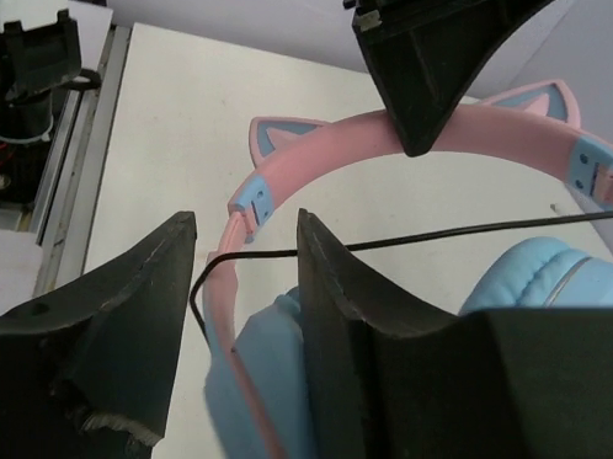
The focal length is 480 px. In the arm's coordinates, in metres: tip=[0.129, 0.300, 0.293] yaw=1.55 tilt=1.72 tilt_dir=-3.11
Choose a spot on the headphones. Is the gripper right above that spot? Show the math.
Headphones: at (528, 126)
Where the gripper would land: (203, 314)
Gap right in the picture ~ 0.136 m
Gap up in the picture ~ 0.088 m
Picture right, in the arm's axes = (cos(yaw), sin(yaw)) = (cos(1.55), sin(1.55)) = (0.021, 1.000)
Picture up, in the arm's axes = (-sin(yaw), cos(yaw)) = (-1.000, 0.021)
Move = gap right * picture right + gap up * picture up = 0.136 * (0.021, 1.000) + 0.088 * (-1.000, 0.021) = (-0.085, 0.138) m
Goal = tip + move = (0.129, 0.300) + (-0.085, 0.138) = (0.044, 0.438) m
Distance to move = sqrt((-0.085)**2 + 0.138**2) = 0.162 m
Lined up (within 0.02 m)? 0.162 >= 0.02, so no
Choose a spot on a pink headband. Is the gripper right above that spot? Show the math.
Pink headband: at (293, 150)
Where the gripper would land: (203, 314)
Gap right in the picture ~ 0.037 m
Gap up in the picture ~ 0.100 m
Picture right, in the arm's axes = (cos(yaw), sin(yaw)) = (cos(1.55), sin(1.55)) = (0.021, 1.000)
Picture up, in the arm's axes = (-sin(yaw), cos(yaw)) = (-1.000, 0.021)
Move = gap right * picture right + gap up * picture up = 0.037 * (0.021, 1.000) + 0.100 * (-1.000, 0.021) = (-0.099, 0.039) m
Goal = tip + move = (0.129, 0.300) + (-0.099, 0.039) = (0.030, 0.339) m
Distance to move = sqrt((-0.099)**2 + 0.039**2) = 0.106 m
Lined up (within 0.02 m)? 0.106 >= 0.02, so no
